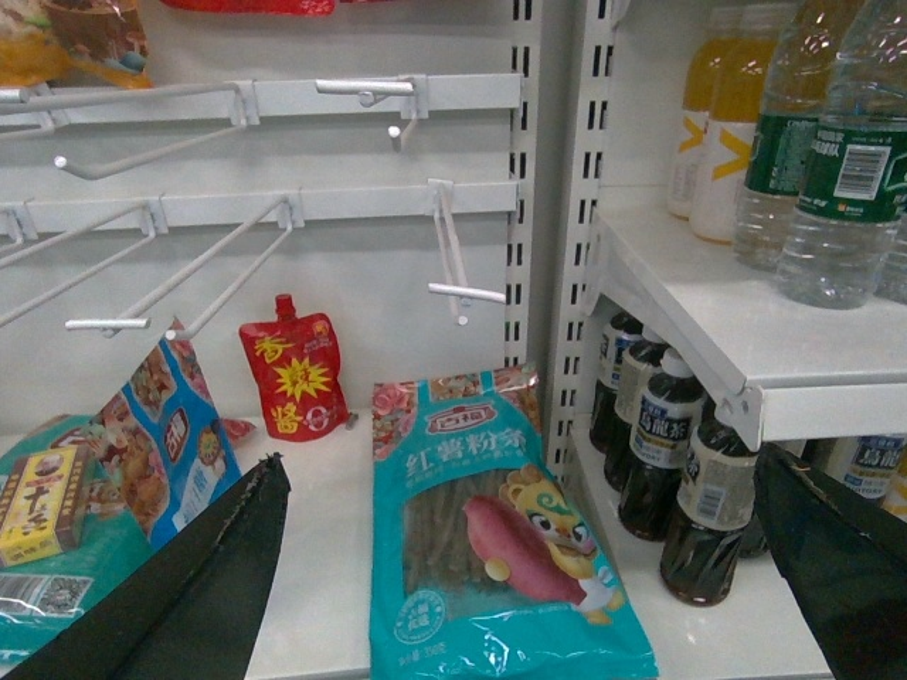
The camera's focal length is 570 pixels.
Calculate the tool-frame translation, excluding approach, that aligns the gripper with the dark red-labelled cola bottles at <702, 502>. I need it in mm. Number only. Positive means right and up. [189, -273]
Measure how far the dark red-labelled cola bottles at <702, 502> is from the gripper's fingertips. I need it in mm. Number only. 427
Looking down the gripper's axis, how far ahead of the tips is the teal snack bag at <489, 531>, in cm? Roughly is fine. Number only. 26
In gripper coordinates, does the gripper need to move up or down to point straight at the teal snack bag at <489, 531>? down
